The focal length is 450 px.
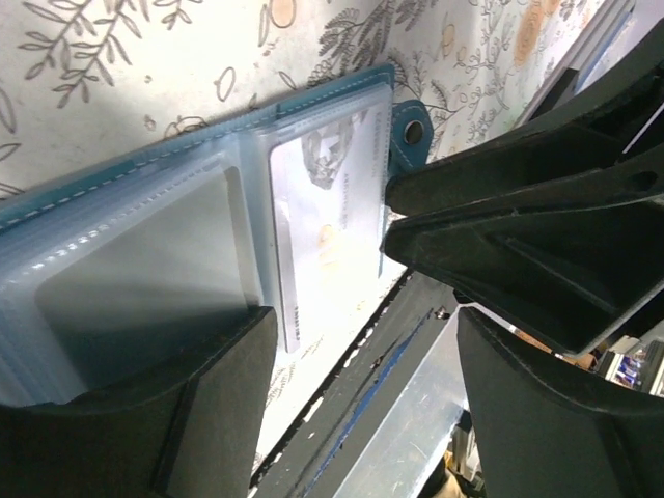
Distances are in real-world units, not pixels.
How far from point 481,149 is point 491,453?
0.108m

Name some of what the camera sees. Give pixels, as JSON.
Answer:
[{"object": "clear sleeves", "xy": [140, 270]}]

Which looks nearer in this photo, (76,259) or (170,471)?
(170,471)

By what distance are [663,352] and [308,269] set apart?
4268mm

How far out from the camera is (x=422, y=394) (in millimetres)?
415

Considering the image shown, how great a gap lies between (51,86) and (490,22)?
20.0cm

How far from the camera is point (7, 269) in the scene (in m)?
0.083

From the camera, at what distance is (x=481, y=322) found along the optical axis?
0.121 meters

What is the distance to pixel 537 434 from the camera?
72mm

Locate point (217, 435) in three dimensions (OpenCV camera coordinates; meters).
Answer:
(-0.023, 0.037, 0.091)

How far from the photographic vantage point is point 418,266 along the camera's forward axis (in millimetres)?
155

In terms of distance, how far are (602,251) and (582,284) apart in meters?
0.012

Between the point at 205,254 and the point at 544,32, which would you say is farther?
the point at 544,32

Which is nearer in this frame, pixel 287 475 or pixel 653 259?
pixel 653 259

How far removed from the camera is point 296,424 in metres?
0.231

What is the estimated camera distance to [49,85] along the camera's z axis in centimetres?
8.7

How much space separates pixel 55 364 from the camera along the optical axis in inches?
3.70

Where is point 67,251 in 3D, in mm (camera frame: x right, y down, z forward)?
(-50, 1, 89)
